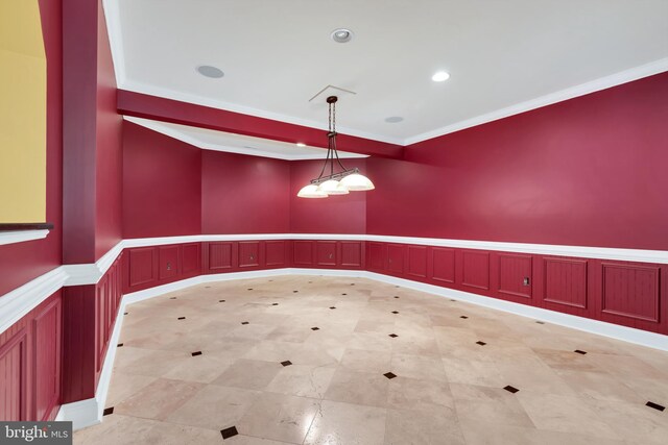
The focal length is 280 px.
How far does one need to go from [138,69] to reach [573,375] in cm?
560

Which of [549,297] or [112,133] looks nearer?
[112,133]

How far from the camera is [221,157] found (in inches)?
261

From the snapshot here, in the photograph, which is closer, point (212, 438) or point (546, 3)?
point (212, 438)

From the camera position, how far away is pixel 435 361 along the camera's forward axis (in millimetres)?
2830

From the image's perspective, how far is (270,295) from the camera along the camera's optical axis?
5.32 meters

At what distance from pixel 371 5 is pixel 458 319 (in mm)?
3953

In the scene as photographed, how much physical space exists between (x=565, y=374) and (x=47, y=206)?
418 cm

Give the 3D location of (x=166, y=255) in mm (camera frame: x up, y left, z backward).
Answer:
(-656, 3290, -5496)

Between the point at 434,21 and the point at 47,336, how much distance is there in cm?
370

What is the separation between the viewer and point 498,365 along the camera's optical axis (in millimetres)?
2748

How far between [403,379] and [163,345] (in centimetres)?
263

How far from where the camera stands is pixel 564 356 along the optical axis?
9.64 feet

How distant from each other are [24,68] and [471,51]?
11.6 feet

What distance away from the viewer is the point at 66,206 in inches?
73.3

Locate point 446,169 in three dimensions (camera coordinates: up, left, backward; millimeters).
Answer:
(1032, -2176, -5426)

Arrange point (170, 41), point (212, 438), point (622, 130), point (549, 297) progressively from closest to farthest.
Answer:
1. point (212, 438)
2. point (170, 41)
3. point (622, 130)
4. point (549, 297)

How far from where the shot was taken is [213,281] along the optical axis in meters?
6.35

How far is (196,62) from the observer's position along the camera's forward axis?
3.19m

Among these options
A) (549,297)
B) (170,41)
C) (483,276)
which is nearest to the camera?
(170,41)

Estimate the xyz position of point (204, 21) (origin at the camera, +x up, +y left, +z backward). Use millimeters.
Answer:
(1833, 1183, -2547)

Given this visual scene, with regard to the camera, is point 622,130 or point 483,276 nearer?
point 622,130

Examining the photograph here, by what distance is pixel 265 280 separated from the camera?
659 cm
